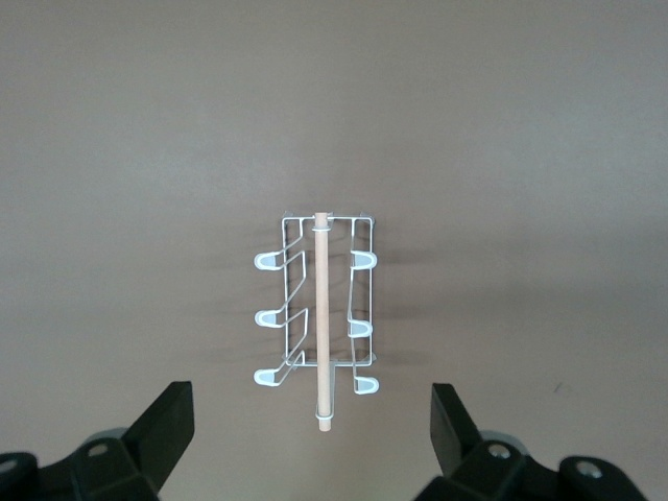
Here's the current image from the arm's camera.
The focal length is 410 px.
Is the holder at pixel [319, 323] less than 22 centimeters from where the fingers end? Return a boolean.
false

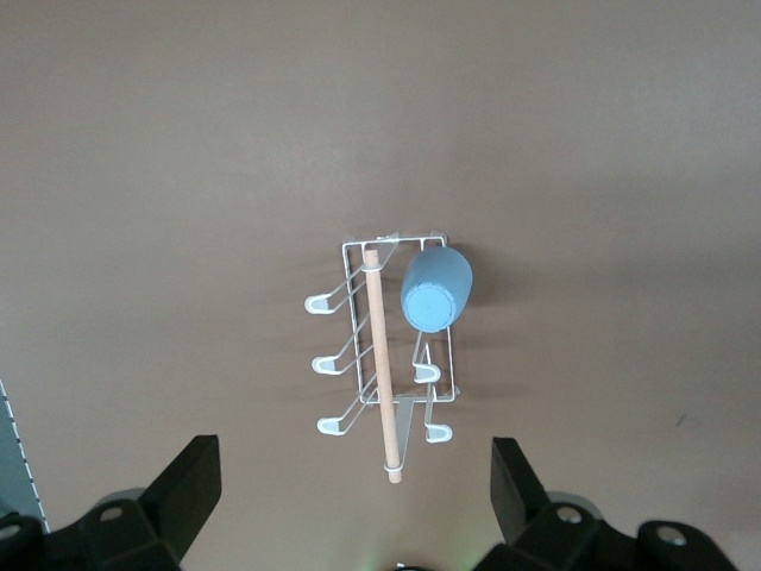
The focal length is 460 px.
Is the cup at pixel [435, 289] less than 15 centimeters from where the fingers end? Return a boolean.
false

